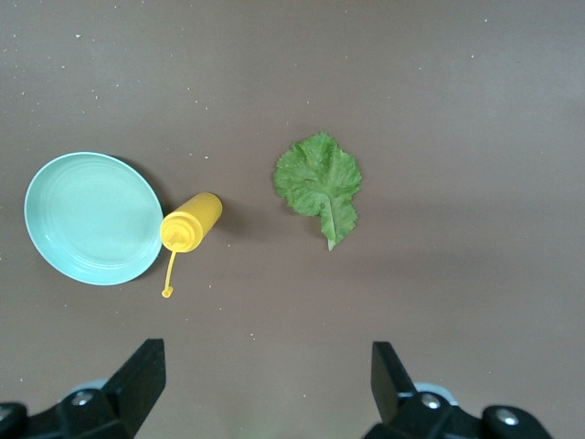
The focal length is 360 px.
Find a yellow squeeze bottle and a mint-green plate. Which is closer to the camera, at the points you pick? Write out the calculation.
Yellow squeeze bottle: at (186, 226), depth ≈ 38.1 cm
Mint-green plate: at (92, 210), depth ≈ 52.1 cm
Comparison: 38.1 < 52.1
Closer to the camera: yellow squeeze bottle
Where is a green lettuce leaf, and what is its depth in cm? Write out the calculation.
Location: (317, 177)
Edges: (290, 148), (356, 219)
Size in pixels = √((356 − 290)² + (219 − 148)²) = 97 px
True size ≈ 14.3 cm
Depth = focal length × true size ÷ size in pixels = 360 × 14.3 ÷ 97 = 53.1 cm
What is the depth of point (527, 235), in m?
0.547
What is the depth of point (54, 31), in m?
0.463
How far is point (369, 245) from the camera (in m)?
0.548
